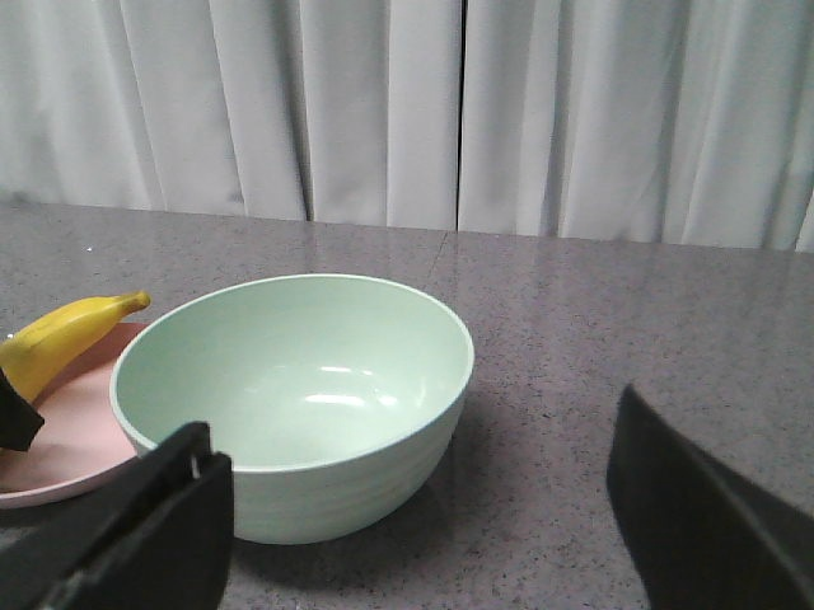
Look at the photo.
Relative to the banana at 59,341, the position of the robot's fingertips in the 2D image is lower.
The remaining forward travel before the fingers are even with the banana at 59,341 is 333 mm.
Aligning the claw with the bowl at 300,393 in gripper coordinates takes 77 mm to the left and 151 mm down.
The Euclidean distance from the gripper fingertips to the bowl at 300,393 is 335 mm.
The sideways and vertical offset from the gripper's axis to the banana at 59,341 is 265 mm to the left and 132 mm down.
